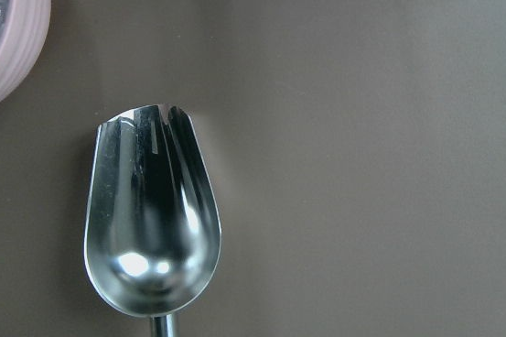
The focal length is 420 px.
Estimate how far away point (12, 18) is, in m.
0.24
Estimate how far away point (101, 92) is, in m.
0.33
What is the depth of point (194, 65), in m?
0.33
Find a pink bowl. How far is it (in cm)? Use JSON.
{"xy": [13, 7], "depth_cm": 23.4}
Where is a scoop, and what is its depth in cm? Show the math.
Location: (153, 213)
Edges: (85, 221), (220, 221)
Span in pixels = 220 − 85 = 135 px
True span ≈ 9.4 cm
Distance = focal length × true span / span in pixels = 420 × 9.4 / 135 = 29.2 cm
